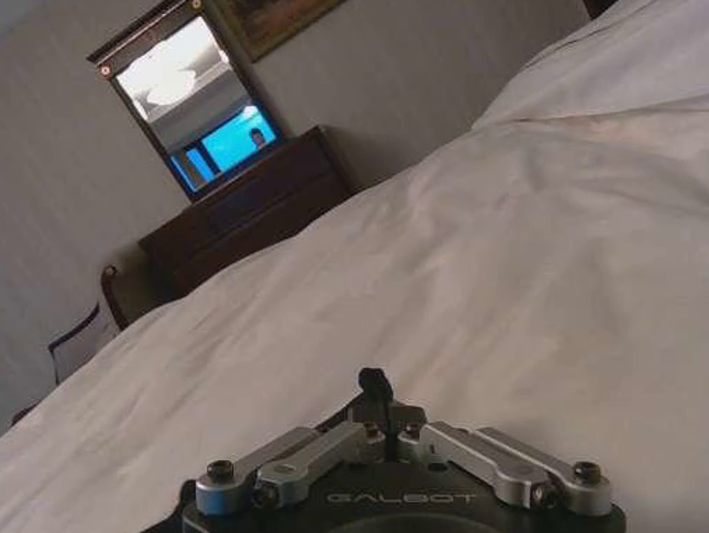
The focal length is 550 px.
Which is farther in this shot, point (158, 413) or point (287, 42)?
point (287, 42)

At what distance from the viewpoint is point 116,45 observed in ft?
10.263

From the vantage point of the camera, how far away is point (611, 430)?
0.203m

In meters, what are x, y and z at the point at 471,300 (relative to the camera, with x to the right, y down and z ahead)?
(0.081, 0.023, 0.377)

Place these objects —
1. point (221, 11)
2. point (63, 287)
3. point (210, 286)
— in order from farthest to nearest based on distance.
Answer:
point (63, 287), point (221, 11), point (210, 286)

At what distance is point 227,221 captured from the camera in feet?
9.505

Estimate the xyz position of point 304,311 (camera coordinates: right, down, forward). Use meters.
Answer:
(-0.053, 0.047, 0.573)

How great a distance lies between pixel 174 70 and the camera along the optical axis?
317.0cm

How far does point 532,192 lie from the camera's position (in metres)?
0.491

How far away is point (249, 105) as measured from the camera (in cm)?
321.5

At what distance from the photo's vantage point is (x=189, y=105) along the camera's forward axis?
3.221m

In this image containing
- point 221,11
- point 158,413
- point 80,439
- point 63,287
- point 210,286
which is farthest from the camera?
point 63,287

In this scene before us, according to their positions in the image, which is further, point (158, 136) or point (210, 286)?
point (158, 136)

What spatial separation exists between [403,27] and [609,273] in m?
3.102

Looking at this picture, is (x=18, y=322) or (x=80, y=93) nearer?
(x=80, y=93)

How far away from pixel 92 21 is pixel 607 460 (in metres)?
3.644

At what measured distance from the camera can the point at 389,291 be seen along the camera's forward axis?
0.481 meters

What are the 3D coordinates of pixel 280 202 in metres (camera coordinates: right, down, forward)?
(-0.383, -0.331, 2.858)

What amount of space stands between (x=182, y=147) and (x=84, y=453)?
2.973 metres

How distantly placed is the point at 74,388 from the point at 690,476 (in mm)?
1139

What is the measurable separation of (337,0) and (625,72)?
2839 mm

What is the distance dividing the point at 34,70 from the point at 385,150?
6.872 feet

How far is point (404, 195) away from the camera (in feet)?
3.091
